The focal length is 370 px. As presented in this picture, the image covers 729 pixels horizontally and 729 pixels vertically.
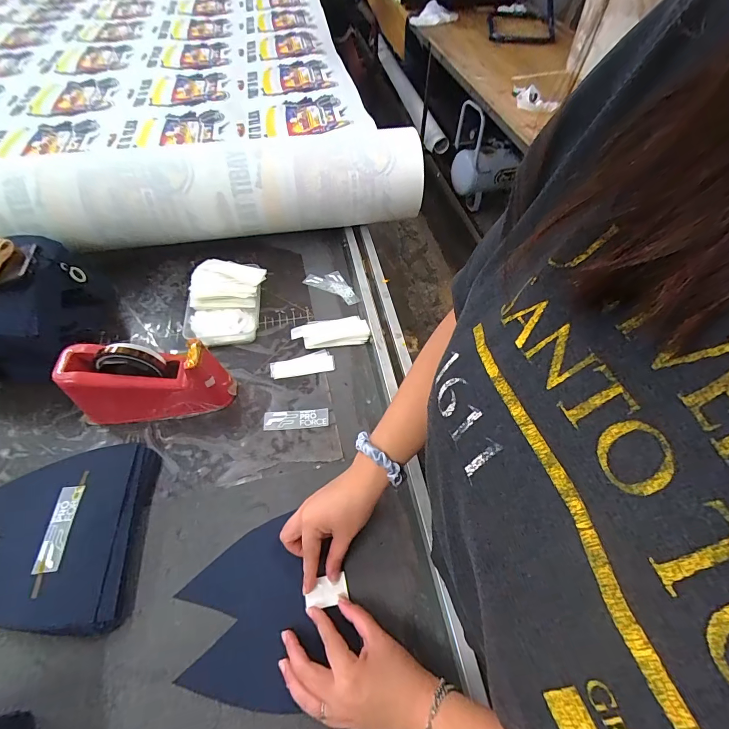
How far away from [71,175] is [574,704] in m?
0.835

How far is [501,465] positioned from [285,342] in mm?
494

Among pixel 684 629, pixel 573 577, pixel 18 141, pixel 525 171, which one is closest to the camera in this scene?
pixel 684 629

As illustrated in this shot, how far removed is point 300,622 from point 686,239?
47.1cm

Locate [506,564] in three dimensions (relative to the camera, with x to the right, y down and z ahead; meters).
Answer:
(0.071, 0.100, 0.186)

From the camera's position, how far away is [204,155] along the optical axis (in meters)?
0.634

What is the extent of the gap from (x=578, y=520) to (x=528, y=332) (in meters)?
0.093

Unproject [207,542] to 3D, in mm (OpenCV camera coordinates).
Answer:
(-194, 219, 458)

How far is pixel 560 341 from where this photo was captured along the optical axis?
186 millimetres

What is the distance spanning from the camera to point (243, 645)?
40.3cm

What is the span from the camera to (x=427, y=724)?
1.052 feet

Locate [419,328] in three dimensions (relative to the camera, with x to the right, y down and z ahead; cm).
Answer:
(26.2, -17.3, 177.4)

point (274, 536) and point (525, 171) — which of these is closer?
point (525, 171)

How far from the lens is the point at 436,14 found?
2077 mm

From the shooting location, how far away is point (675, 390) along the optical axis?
14.8 centimetres

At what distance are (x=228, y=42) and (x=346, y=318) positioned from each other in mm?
1433

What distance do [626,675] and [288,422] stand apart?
1.536 ft

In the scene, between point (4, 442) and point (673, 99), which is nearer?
point (673, 99)

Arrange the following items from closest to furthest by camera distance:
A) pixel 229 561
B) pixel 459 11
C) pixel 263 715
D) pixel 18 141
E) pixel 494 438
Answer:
pixel 494 438 → pixel 263 715 → pixel 229 561 → pixel 18 141 → pixel 459 11

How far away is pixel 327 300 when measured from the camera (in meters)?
0.705

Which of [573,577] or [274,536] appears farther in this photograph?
[274,536]

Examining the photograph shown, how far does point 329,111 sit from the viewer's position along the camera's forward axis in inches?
44.45

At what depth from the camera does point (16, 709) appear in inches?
14.42
